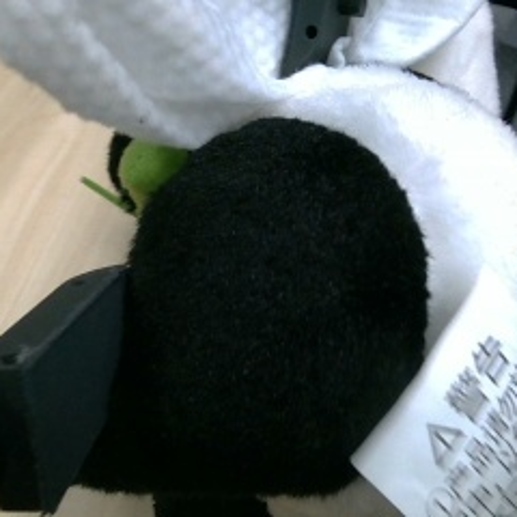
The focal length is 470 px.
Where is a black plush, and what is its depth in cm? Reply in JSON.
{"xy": [276, 296], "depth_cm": 7.9}
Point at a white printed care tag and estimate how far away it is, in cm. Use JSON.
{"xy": [451, 457], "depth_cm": 7.1}
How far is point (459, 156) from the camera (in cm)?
10.9
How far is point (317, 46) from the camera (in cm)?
11.4
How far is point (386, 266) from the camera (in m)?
0.081
